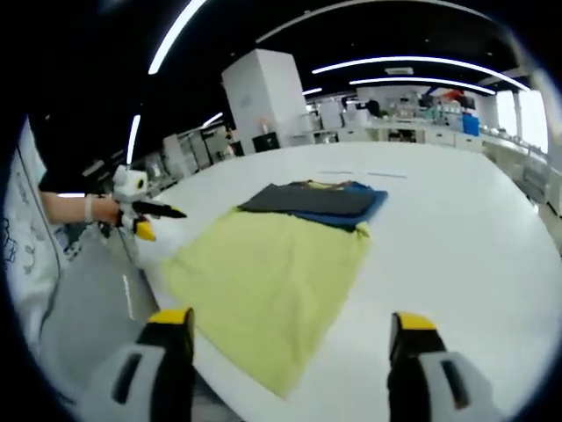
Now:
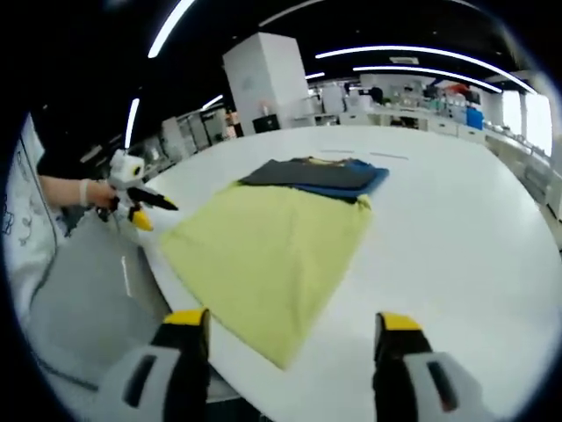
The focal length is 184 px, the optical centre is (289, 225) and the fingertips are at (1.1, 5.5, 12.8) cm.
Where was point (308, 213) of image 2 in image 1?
[307, 241]
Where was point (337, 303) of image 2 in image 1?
[336, 332]
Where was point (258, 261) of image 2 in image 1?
[257, 292]
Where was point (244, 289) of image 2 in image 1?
[243, 319]
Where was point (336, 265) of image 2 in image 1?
[335, 296]
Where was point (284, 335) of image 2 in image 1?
[282, 364]
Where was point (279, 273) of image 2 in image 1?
[278, 304]
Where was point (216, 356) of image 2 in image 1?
[214, 380]
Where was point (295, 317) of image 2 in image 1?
[294, 347]
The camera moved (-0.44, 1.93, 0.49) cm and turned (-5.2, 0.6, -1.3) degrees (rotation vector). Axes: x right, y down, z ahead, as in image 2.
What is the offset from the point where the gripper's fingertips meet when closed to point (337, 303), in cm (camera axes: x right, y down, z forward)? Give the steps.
Match in image 1: (336, 332)
Lens distortion: too large to triangulate
Depth by eye ≈ 16.0 cm
Right of the camera ≈ 4.6 cm
Down from the camera ≈ 7.4 cm
From the fingertips = (right, down, depth) − fingertips = (4.6, 7.4, 16.0) − (1.1, 5.5, 12.8) = (3.5, 1.9, 3.2) cm
Between the fingers? no
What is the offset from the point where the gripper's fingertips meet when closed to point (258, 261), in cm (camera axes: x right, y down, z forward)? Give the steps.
Match in image 1: (257, 292)
Lens distortion: too large to triangulate
Depth by eye ≈ 22.9 cm
Right of the camera = (x − centre x) × depth ÷ focal length = (258 − 289) × 22.9 ÷ 184 = -3.9 cm
Down from the camera = (y − centre y) × depth ÷ focal length = (261 − 225) × 22.9 ÷ 184 = 4.5 cm
From the fingertips = (right, down, depth) − fingertips = (-3.9, 4.5, 22.9) − (1.1, 5.5, 12.8) = (-5.0, -1.0, 10.1) cm
Between the fingers? no
